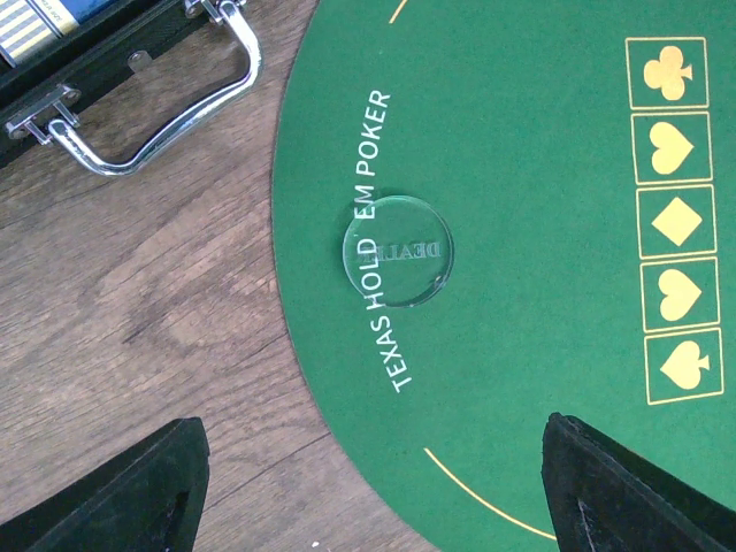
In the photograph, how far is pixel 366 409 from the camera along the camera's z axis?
0.248 meters

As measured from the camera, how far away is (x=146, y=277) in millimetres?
230

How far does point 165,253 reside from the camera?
231mm

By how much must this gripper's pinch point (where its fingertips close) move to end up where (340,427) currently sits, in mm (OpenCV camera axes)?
(-18, 46, 150)

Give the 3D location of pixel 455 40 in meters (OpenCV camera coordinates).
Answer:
(0.047, -0.134, 0.251)

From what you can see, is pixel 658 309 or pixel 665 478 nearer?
pixel 665 478

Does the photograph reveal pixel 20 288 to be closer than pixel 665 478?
No

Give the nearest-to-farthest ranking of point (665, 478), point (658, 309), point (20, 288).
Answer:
point (665, 478) < point (20, 288) < point (658, 309)

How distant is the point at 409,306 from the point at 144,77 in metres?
0.182

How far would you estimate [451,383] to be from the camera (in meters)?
0.255

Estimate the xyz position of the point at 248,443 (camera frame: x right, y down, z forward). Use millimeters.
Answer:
(-66, 87, 240)

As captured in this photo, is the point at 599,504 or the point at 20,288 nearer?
the point at 599,504

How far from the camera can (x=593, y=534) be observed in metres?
0.079

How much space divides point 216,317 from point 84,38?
0.138 metres

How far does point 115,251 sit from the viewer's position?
227 mm

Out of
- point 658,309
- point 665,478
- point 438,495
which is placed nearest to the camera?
point 665,478

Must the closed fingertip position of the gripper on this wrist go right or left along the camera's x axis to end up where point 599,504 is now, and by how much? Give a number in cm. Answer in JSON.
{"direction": "right", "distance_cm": 3.7}

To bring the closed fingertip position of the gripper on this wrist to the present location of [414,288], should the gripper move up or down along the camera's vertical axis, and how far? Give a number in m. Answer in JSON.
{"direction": "up", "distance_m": 0.030}

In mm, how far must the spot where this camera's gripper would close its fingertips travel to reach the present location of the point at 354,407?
156

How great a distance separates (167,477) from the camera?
7.8cm

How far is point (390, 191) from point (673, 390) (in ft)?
0.709

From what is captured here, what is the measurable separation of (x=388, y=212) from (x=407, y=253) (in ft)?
0.082

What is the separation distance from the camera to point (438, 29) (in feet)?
0.819

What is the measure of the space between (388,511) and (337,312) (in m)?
0.117

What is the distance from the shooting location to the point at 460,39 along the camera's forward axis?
25.2 cm

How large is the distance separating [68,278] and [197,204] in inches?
2.89

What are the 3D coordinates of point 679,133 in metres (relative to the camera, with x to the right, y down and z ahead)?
(0.189, -0.090, 0.275)
